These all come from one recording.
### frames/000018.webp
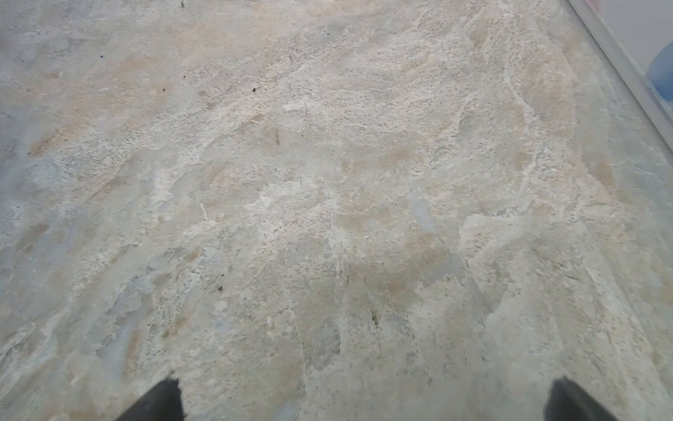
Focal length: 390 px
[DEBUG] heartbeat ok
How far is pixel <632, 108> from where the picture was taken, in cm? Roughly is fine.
The camera is 24 cm from pixel <632, 108>.
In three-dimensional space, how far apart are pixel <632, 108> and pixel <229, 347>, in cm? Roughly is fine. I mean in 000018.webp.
It comes to 28 cm.
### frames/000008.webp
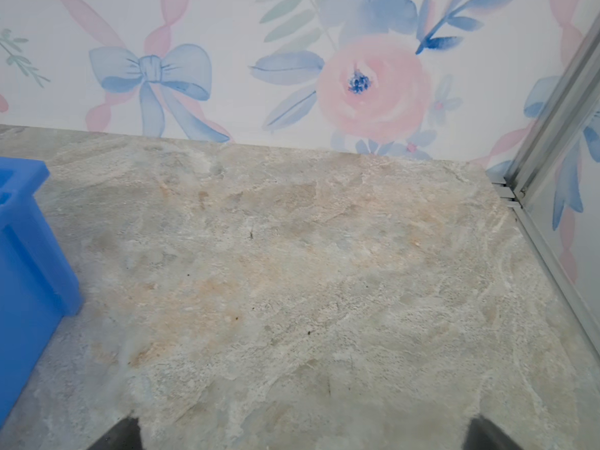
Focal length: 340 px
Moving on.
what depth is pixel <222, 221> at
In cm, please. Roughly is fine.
The camera is 37 cm from pixel <222, 221>.
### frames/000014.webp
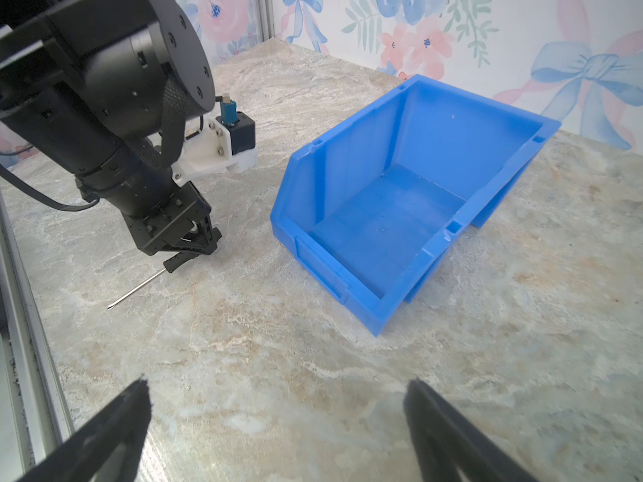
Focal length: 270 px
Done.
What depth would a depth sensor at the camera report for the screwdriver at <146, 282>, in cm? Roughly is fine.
Looks like 30 cm.
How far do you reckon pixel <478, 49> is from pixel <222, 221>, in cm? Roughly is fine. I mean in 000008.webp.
Estimated: 35 cm.
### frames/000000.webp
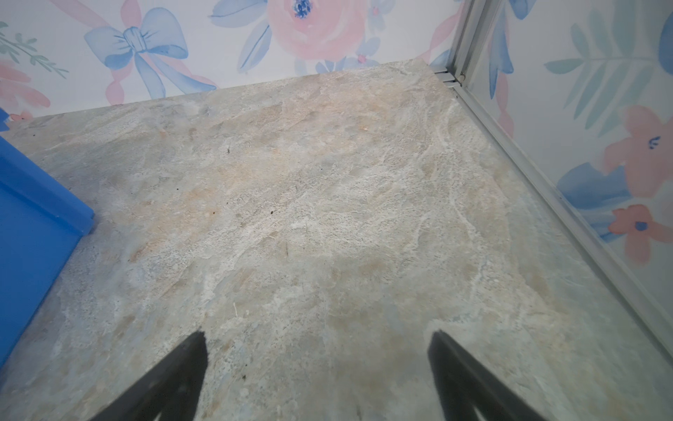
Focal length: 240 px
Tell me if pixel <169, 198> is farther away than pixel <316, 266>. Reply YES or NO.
YES
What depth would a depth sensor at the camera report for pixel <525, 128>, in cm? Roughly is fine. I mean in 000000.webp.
Roughly 31 cm from the viewpoint.
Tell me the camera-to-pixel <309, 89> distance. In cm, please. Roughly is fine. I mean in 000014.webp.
Estimated at 57 cm.
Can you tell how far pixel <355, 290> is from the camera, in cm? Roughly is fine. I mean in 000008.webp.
32 cm from the camera.
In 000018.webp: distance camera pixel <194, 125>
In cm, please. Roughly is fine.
About 25 cm.
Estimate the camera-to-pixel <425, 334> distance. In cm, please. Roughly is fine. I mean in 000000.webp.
Depth: 17 cm.
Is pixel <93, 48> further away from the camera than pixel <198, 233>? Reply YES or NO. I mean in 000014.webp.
NO
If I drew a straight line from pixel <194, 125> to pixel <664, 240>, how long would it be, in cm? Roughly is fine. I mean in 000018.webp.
~28 cm
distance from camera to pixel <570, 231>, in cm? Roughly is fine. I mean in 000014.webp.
Pixel <570, 231> sits about 36 cm away.
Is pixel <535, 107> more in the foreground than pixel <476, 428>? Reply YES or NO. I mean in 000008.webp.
NO
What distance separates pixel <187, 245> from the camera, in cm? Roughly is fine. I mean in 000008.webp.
Roughly 34 cm from the viewpoint.
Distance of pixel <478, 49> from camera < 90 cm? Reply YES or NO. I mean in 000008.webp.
YES
